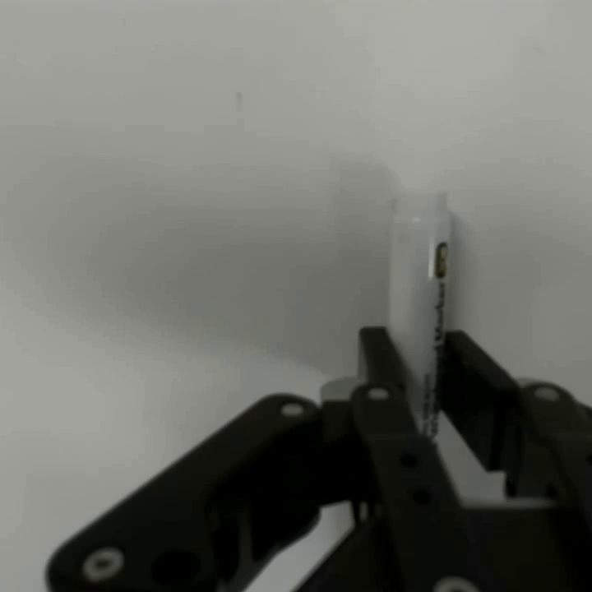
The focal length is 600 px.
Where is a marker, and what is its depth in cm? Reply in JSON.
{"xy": [420, 247], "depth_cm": 15.8}
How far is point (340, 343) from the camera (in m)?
0.181
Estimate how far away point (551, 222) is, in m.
0.168
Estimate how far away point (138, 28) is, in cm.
16.5
